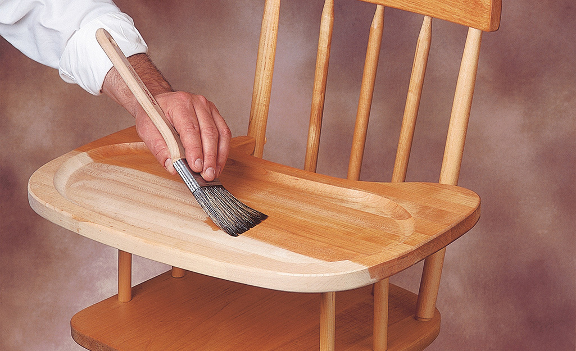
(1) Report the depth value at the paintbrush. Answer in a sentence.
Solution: The paintbrush sits about 1.11 m away.
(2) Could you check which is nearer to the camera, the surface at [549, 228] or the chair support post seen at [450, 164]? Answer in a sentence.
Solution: It's the chair support post seen at [450, 164].
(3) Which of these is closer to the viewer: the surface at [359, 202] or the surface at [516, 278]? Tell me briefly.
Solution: the surface at [359, 202]
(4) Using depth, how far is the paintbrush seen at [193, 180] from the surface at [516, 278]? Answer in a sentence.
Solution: I'd say 0.76 m.
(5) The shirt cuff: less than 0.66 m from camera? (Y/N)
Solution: N
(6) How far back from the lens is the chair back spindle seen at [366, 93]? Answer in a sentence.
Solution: Its depth is about 1.29 m.
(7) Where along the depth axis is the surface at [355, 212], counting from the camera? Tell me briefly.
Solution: Roughly 1.12 m.
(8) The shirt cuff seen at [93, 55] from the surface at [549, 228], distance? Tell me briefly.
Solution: Around 0.76 m, point to point.
